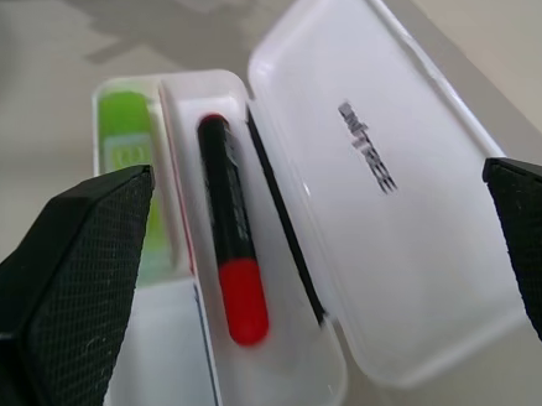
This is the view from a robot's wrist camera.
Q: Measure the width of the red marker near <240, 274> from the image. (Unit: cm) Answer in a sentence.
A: The red marker near <240, 274> is roughly 1.6 centimeters across.
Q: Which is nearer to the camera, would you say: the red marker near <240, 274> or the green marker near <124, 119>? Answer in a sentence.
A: Depth-wise, of the red marker near <240, 274> and the green marker near <124, 119>, the nearer is the red marker.
